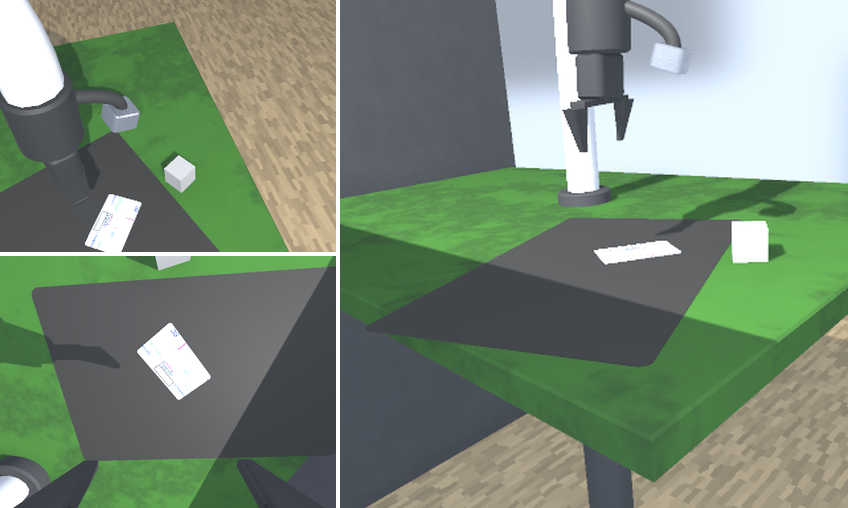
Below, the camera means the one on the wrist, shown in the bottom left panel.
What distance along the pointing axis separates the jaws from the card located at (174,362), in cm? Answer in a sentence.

The card located at (174,362) lies ahead of the gripper tips, along the gripper axis, by 11.3 cm.

